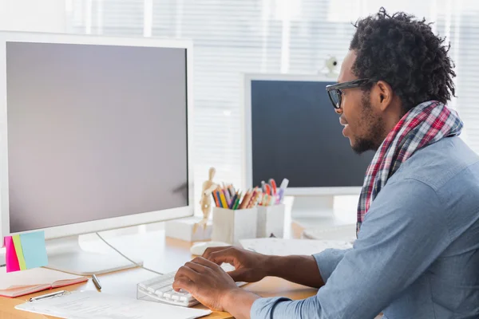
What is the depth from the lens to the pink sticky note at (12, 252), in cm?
236.3
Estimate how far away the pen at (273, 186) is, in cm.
298.5
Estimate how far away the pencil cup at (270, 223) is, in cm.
291.0
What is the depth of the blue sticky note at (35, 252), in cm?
239.3
